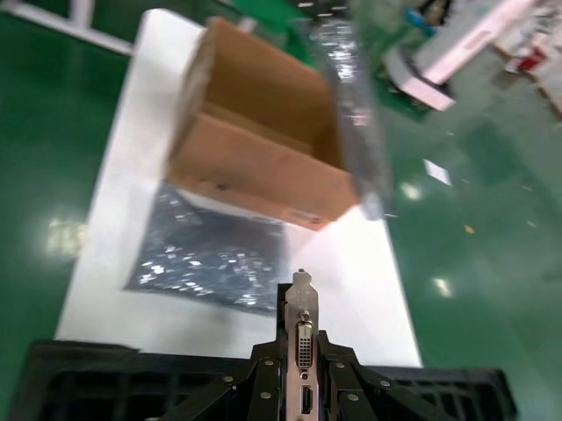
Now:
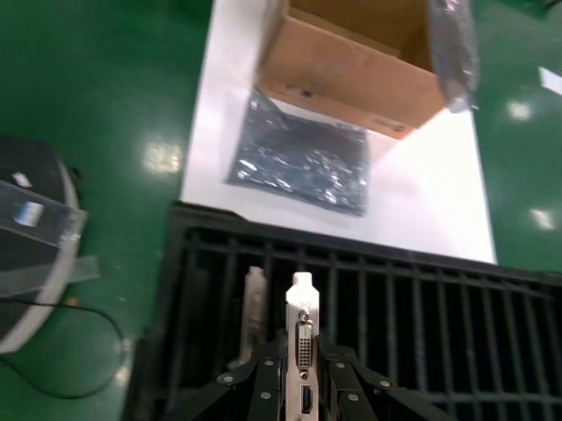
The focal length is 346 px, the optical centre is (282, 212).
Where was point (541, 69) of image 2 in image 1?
[425, 161]
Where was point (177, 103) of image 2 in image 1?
[81, 186]
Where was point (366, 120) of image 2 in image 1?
[283, 213]
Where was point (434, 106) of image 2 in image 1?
[347, 200]
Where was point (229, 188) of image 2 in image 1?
[128, 296]
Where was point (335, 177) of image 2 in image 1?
[253, 276]
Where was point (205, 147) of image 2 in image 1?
[101, 248]
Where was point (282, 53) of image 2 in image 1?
[193, 148]
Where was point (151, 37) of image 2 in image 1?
[55, 116]
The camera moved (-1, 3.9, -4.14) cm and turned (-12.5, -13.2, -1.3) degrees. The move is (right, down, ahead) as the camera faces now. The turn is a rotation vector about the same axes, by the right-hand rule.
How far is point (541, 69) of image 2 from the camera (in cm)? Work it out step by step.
In image 1: (425, 161)
Lens distortion: small
With the camera's turn undone = (425, 161) rotated by (12.5, 13.2, 1.3) degrees = (546, 71)
Parallax in x = 546 − 541 = 5 px, too small to triangulate
Depth ≈ 236.0 cm
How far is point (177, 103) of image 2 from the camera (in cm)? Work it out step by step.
In image 1: (81, 186)
Lens distortion: small
With the camera's turn undone = (81, 186) rotated by (12.5, 13.2, 1.3) degrees = (172, 110)
Parallax in y = 110 − 103 = 7 px, too small to triangulate
Depth ≈ 130.5 cm
